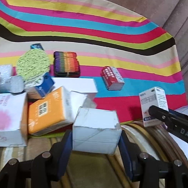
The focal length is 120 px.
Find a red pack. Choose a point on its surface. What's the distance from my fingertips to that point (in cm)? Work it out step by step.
Where the fingertips would meet: pixel (95, 133), depth ~ 13.1 cm
Red pack: pixel (112, 77), depth ~ 27.2 cm
Forward = object depth - fingertip depth = 27.2 - 13.1 = 14.1 cm
Right of the fingertips ~ 4.0 cm
Down from the fingertips ~ -9.4 cm
Straight-line distance = sqrt(forward**2 + right**2 + down**2) = sqrt(14.1**2 + 4.0**2 + (-9.4)**2) = 17.4 cm
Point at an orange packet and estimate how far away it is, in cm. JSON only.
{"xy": [49, 110], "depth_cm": 15.0}
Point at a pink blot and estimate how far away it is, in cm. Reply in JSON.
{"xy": [3, 116], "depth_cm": 11.8}
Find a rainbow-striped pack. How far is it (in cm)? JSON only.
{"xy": [66, 64], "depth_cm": 24.1}
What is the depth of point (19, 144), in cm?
12.2
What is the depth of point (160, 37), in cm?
48.4
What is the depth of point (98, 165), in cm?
12.6
